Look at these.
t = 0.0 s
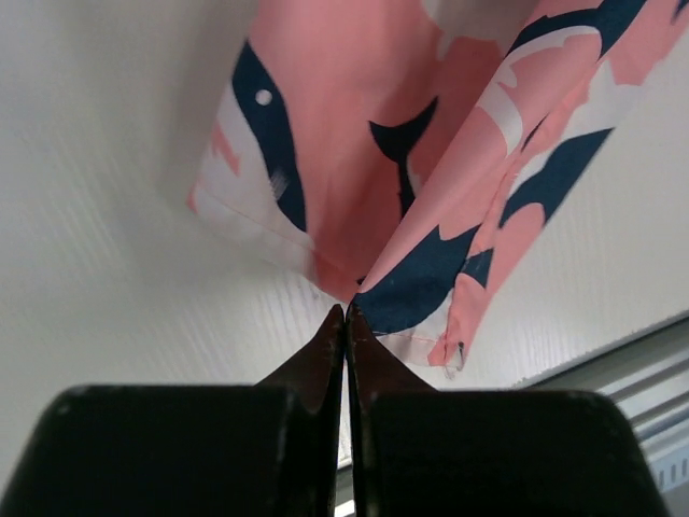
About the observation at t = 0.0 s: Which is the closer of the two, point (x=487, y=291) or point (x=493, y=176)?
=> Closer: point (x=493, y=176)
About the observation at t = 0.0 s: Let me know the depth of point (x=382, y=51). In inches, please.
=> It's roughly 6.6 inches from the lens.
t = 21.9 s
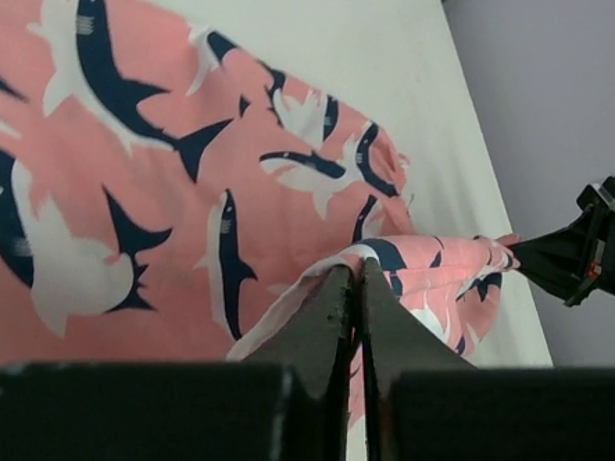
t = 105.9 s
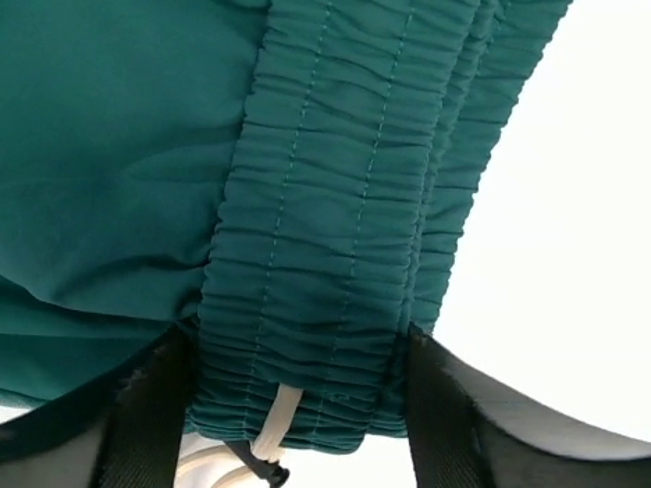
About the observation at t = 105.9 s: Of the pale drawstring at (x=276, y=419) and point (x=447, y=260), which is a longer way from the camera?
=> Point (x=447, y=260) is further away.
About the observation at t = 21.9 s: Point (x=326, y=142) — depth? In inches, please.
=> The depth is 20.2 inches.
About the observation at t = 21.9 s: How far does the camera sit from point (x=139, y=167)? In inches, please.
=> Close to 13.9 inches.
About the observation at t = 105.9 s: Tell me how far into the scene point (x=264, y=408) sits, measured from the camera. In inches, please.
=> 5.2 inches or so.
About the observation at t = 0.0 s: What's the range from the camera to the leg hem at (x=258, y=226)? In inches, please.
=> It's 6.7 inches away.
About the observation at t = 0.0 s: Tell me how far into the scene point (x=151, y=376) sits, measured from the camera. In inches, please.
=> The depth is 7.5 inches.
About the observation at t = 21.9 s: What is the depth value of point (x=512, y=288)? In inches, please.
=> The depth is 31.6 inches.
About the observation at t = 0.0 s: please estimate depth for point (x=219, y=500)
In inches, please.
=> Depth: 1.2 inches.
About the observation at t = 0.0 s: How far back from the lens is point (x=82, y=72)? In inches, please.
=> That's 5.9 inches.
